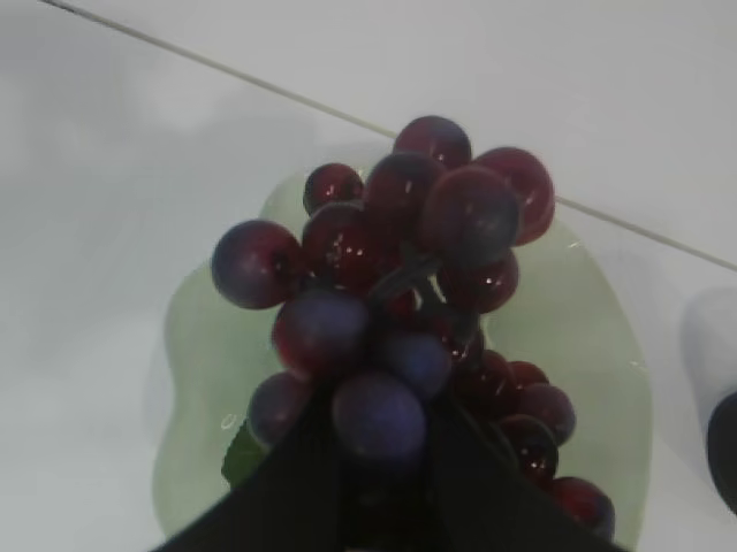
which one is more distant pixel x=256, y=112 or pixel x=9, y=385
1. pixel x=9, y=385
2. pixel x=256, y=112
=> 2
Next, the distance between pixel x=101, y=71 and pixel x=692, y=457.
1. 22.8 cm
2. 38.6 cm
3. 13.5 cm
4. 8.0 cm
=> 2
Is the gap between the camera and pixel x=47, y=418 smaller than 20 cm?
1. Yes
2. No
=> 2
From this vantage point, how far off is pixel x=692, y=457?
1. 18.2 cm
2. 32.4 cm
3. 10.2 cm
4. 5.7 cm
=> 2
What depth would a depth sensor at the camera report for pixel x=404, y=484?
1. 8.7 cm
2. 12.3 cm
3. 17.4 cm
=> 1
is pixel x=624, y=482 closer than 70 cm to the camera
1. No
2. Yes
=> 2
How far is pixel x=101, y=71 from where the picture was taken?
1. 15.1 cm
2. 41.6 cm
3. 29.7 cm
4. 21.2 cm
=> 3
